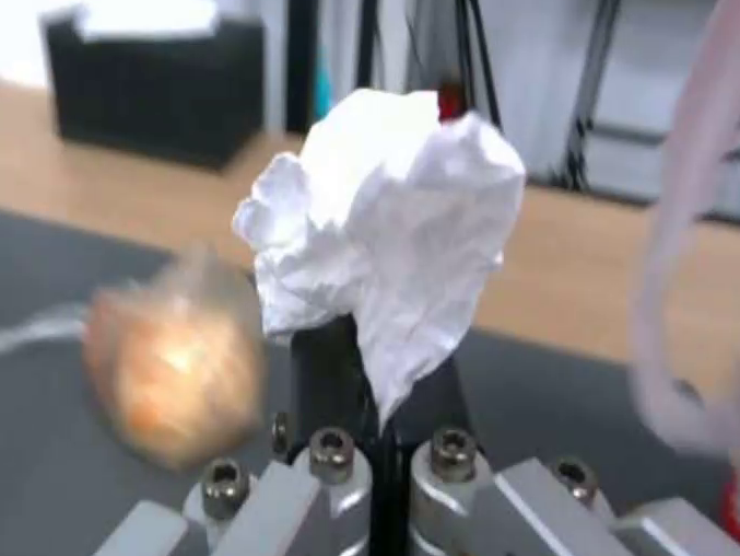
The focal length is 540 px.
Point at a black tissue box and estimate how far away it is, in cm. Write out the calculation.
Pixel: (153, 88)
Edges: (52, 83), (263, 95)
Apparent size = sqrt((263 - 52)**2 + (95 - 83)**2) = 211 px
Physical size ~ 21.9 cm
Distance from the camera = focal length * physical size / apparent size = 540 * 21.9 / 211 = 56.0 cm
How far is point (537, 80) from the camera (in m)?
2.544
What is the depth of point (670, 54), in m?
2.315
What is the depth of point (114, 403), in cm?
26.9
